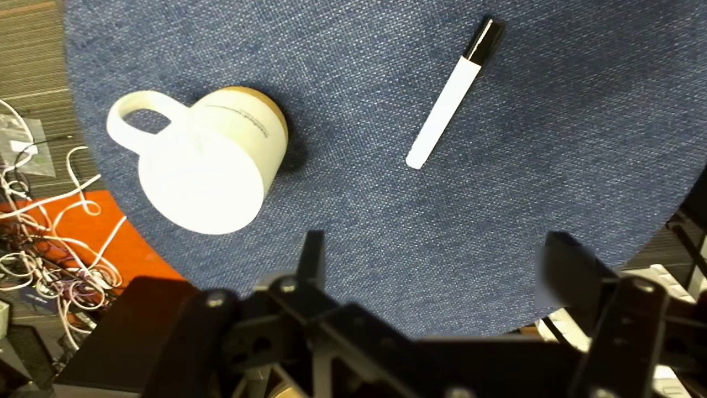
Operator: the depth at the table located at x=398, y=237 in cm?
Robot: 44.2
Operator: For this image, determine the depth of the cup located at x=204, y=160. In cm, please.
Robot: 27.7
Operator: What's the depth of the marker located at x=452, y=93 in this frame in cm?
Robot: 33.3
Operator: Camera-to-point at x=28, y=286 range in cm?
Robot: 158.9
